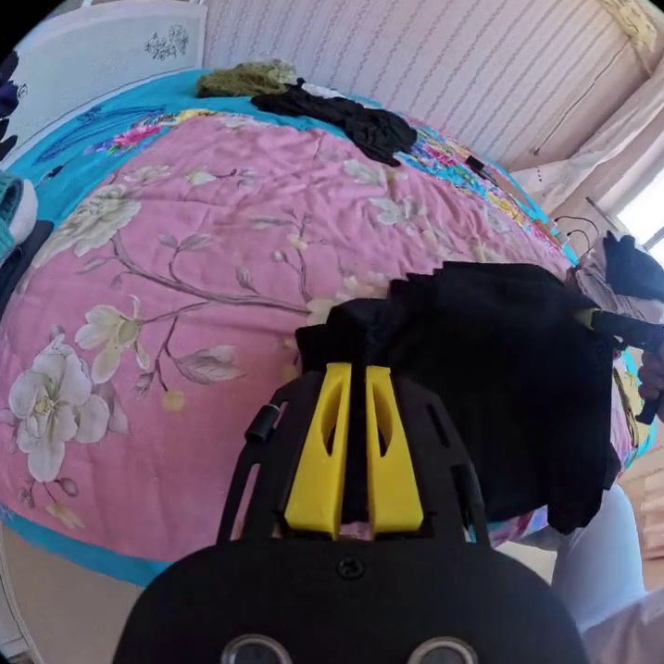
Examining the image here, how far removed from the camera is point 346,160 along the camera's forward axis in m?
0.544

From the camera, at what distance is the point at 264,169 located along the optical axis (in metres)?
0.429

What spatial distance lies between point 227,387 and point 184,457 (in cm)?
7.1

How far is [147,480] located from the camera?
0.532 ft

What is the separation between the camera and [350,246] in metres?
0.373

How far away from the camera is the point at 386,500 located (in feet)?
0.195

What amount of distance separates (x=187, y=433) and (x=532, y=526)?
523mm

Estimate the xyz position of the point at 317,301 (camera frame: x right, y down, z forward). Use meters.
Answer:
(-0.017, -0.035, 0.297)

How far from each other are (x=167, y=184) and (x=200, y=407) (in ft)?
1.237

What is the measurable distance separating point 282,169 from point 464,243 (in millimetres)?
417

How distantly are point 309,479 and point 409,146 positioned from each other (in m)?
1.142

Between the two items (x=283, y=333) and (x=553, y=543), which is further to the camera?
(x=553, y=543)

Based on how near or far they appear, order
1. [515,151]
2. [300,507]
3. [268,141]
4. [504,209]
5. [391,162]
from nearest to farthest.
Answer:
[300,507], [268,141], [391,162], [504,209], [515,151]

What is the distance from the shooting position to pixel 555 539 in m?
0.349

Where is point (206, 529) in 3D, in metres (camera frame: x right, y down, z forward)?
(-0.108, 0.156, 0.162)

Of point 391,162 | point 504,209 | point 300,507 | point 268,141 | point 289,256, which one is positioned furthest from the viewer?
point 504,209

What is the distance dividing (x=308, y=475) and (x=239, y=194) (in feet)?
1.387

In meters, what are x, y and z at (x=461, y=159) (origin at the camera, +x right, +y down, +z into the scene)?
(0.634, -0.912, 1.089)

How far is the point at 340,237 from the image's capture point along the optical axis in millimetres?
376

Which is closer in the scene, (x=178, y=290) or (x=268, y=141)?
(x=178, y=290)

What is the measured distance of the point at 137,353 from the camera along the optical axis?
0.669ft

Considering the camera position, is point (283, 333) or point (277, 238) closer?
point (283, 333)

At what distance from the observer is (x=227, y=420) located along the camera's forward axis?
20.7 centimetres
